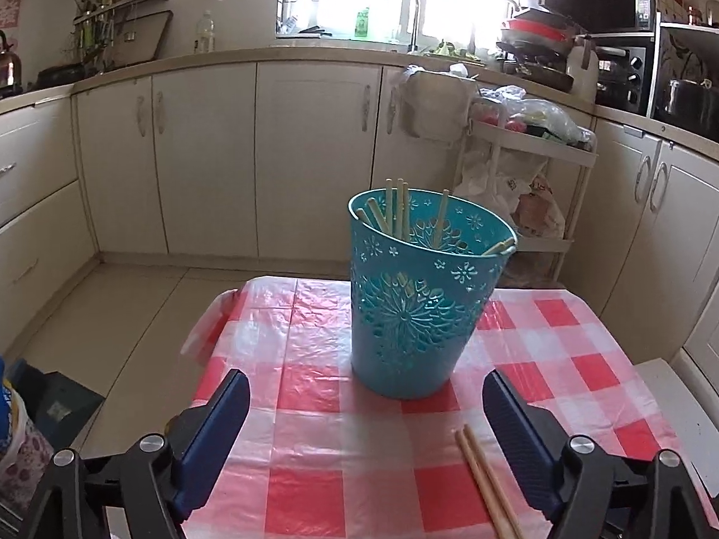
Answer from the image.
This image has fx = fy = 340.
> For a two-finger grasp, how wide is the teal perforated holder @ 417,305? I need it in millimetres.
111
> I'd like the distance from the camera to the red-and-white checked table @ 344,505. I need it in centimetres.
20.8
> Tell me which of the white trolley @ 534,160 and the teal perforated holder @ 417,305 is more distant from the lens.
white trolley
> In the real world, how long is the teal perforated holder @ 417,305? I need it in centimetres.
18.6
